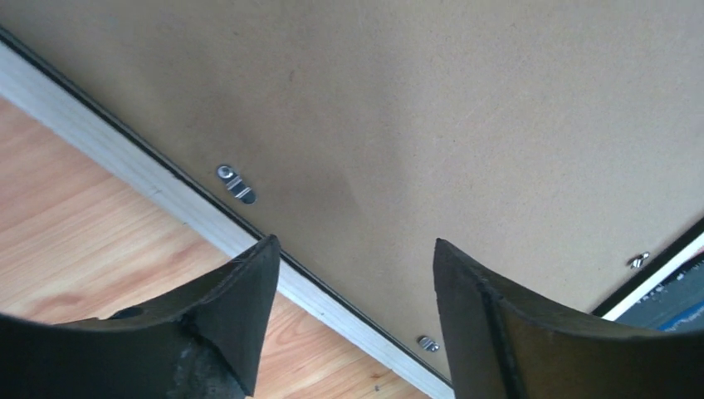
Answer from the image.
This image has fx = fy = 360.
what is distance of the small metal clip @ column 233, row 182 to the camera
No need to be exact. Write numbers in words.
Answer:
one hundred sixty-seven millimetres
